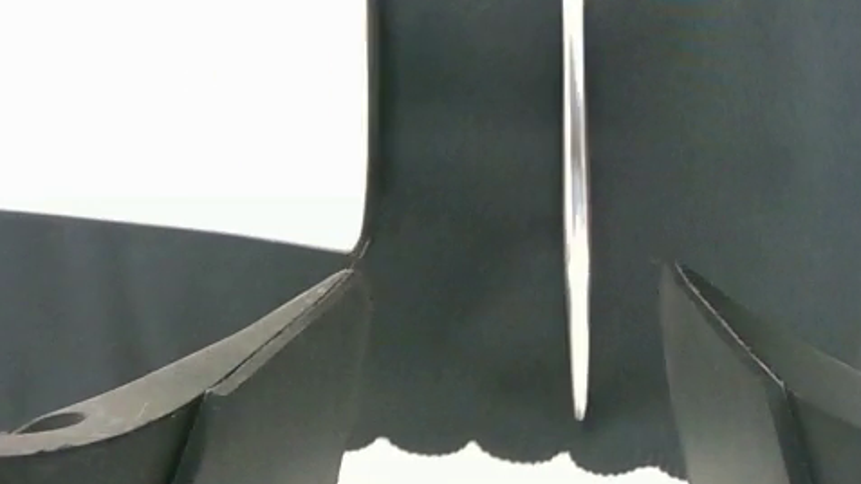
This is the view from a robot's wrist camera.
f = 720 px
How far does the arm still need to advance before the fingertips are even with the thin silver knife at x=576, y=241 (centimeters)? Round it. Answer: 5 centimeters.
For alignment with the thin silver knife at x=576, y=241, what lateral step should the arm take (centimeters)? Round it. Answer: 2 centimeters to the right.
